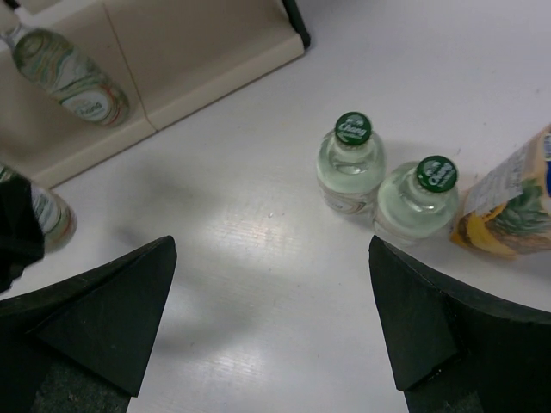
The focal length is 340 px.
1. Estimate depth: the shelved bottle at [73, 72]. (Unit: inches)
14 inches.
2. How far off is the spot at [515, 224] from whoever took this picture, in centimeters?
That's 25 centimeters.
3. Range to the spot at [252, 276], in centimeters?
Around 40 centimeters.
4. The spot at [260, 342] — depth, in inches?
It's 15 inches away.
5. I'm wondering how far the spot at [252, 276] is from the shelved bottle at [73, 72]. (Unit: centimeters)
Straight line: 30 centimeters.
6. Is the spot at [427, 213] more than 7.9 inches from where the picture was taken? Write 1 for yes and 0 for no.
1
